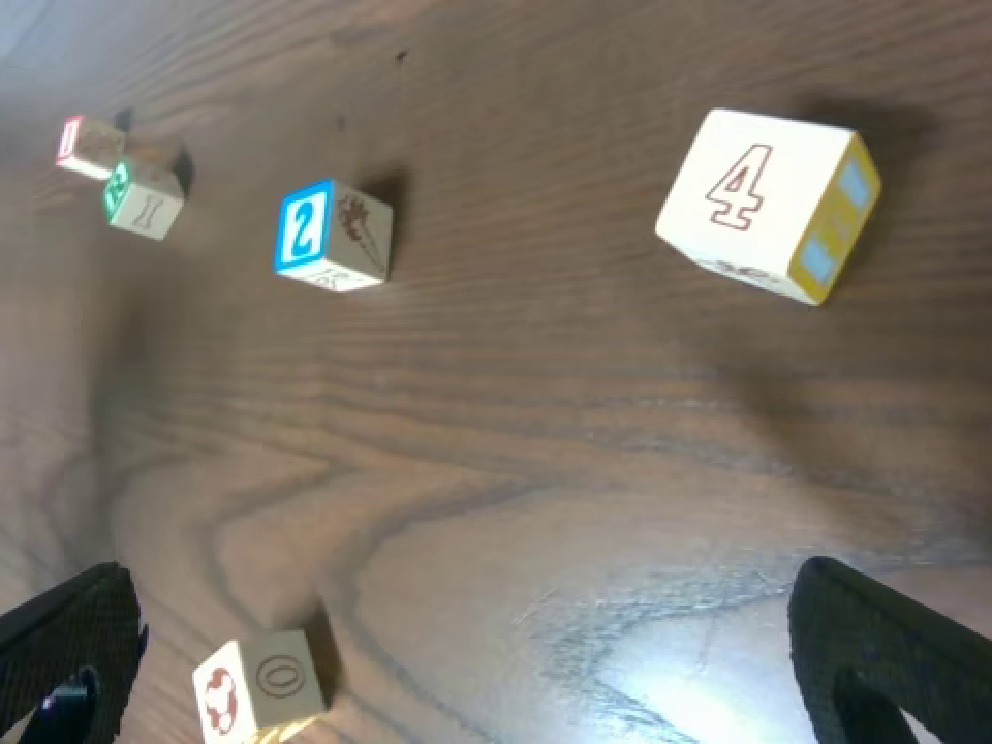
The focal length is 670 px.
Q1. to get to the cube located at [776, 189], which way does the gripper go and how far on each axis
a: left by 2.5 in / down by 1.9 in / forward by 2.5 in
b: left by 2.5 in / up by 1.9 in / forward by 2.5 in
c: right by 2.5 in / up by 1.9 in / forward by 2.5 in
d: right by 2.5 in / down by 1.9 in / forward by 2.5 in
A1. c: right by 2.5 in / up by 1.9 in / forward by 2.5 in

